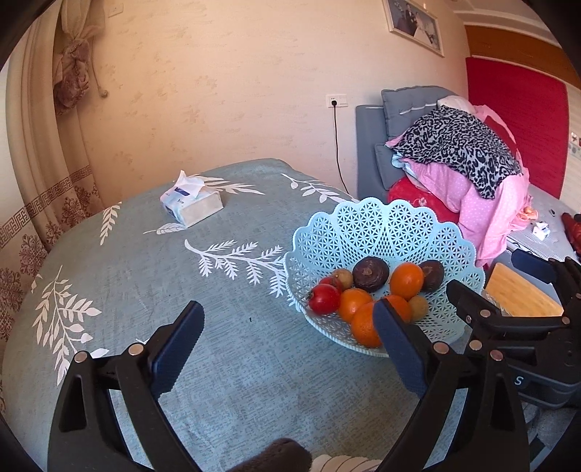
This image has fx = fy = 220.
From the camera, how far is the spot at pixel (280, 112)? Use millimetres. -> 1157 millimetres
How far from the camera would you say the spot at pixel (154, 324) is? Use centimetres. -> 22.5 centimetres
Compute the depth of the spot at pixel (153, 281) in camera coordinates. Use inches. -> 11.3 inches
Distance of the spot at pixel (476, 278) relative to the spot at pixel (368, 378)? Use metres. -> 0.146 metres
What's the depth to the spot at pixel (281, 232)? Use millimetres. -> 358 millimetres
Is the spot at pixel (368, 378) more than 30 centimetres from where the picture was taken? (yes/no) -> no
